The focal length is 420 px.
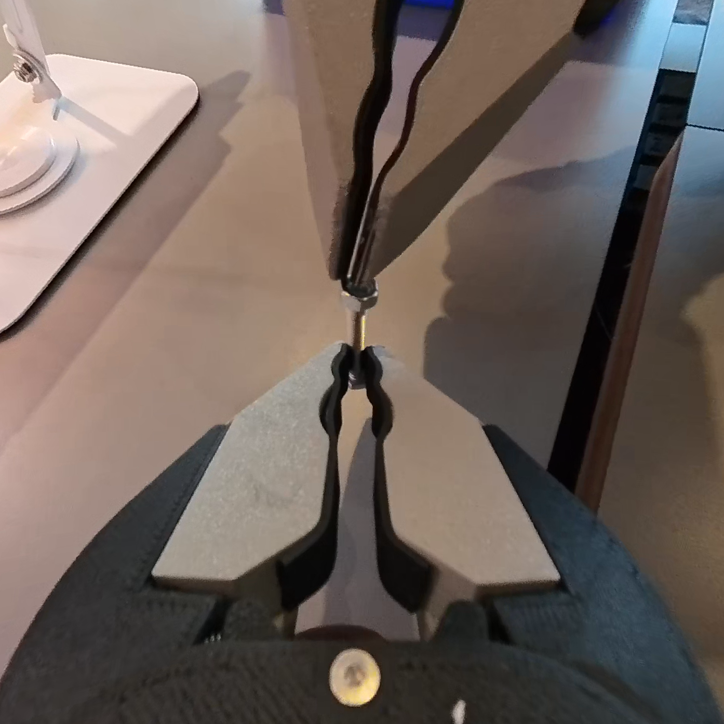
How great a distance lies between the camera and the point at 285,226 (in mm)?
236

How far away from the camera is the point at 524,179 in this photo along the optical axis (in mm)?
233

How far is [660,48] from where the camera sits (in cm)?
26.9

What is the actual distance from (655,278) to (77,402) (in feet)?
0.91

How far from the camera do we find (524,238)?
0.705 feet

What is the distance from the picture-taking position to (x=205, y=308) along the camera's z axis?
21.6 centimetres

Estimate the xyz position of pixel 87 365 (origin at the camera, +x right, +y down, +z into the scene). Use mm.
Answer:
(-137, 3, 207)

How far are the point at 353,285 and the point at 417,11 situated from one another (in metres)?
0.31

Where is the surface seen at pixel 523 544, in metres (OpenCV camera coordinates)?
(0.027, 0.031, 0.068)

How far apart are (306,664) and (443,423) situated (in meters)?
0.06

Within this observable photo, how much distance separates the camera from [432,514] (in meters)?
0.07

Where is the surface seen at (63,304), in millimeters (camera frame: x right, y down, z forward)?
(-161, -30, 227)

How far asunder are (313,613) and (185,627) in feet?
0.35

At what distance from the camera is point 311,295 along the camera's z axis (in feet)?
0.70

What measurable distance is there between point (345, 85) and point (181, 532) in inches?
3.58

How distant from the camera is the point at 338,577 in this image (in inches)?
5.99

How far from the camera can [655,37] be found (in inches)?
10.79

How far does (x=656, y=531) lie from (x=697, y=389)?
62 mm
